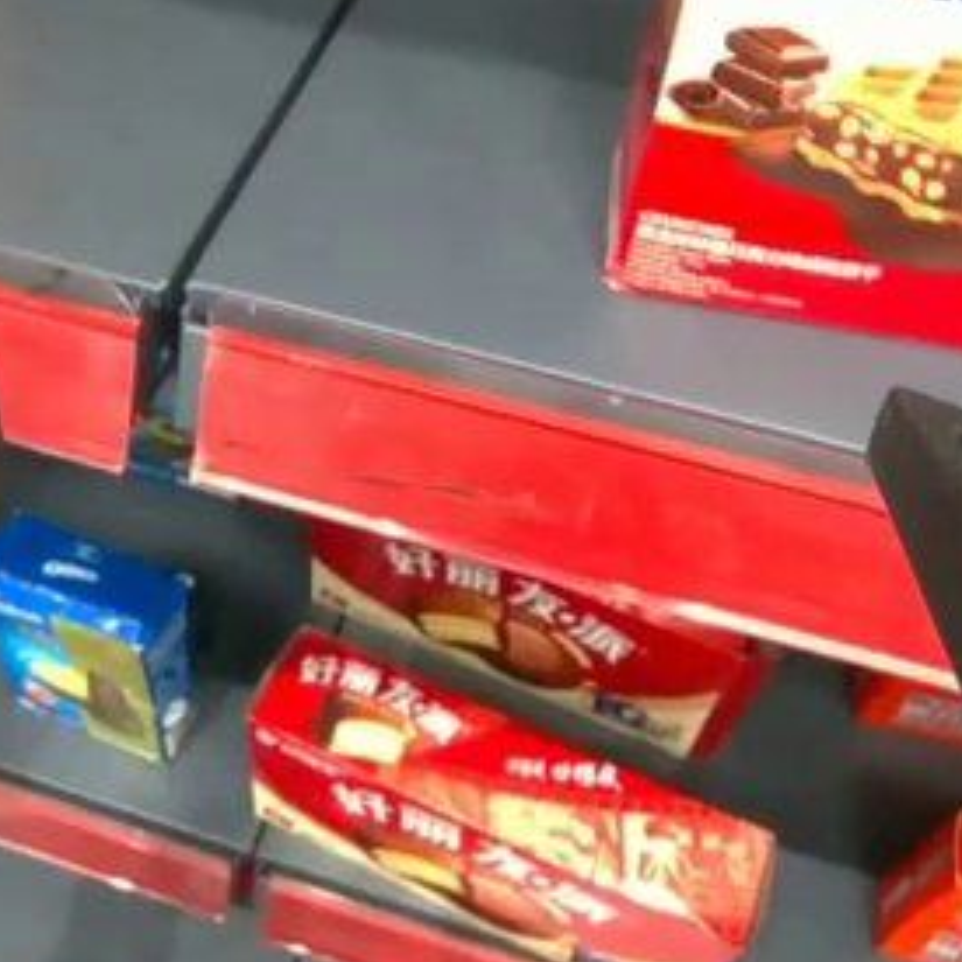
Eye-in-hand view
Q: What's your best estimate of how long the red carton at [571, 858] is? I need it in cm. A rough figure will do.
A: 24
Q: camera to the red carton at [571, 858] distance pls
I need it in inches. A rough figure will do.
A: 20
